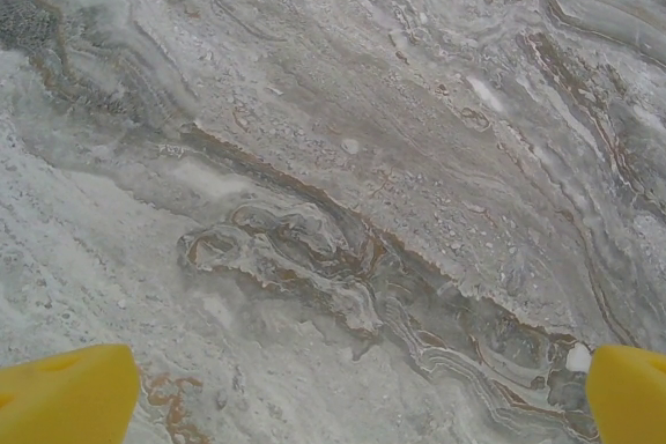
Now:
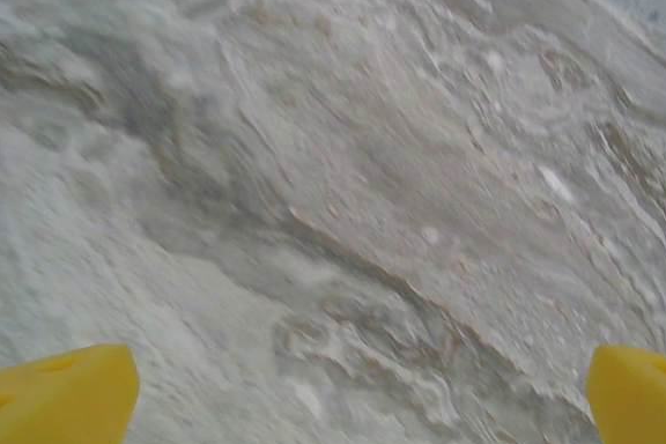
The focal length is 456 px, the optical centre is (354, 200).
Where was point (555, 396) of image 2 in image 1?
[482, 297]
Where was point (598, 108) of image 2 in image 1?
[530, 19]
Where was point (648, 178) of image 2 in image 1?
[580, 88]
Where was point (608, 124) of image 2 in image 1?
[541, 35]
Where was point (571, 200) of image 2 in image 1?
[501, 110]
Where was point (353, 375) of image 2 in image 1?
[266, 285]
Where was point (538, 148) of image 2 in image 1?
[466, 59]
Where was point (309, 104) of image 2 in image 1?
[215, 15]
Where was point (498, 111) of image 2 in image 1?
[425, 23]
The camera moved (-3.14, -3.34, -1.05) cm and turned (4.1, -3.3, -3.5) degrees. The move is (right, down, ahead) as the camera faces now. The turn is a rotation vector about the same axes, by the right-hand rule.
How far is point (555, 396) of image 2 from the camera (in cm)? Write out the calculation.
Match in image 1: (482, 297)
Lens distortion: small
Without the rotation = (482, 297) rotated by (-4.1, 3.3, 3.5) degrees = (506, 343)
Parallax in y = 343 - 396 = -53 px
Pixels from centre = 343 - 200 = 143 px
Depth = (focal length * move down - pixels from centre * move ahead) / parallax = (456 * (-3.34) - 143 * (-1.05)) / (-53) = (-1523.04 - (-150.15)) / (-53) = -1372.89 / (-53) = 25.9 cm
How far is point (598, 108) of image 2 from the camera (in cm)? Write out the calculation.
Match in image 1: (530, 19)
Lens distortion: small
Without the rotation = (530, 19) rotated by (-4.1, 3.3, 3.5) degrees = (566, 64)
Parallax in y = 64 - 108 = -44 px
Pixels from centre = 64 - 200 = -136 px
Depth = (focal length * move down - pixels from centre * move ahead) / parallax = (456 * (-3.34) - (-136) * (-1.05)) / (-44) = (-1523.04 - 142.8) / (-44) = -1665.84 / (-44) = 37.9 cm
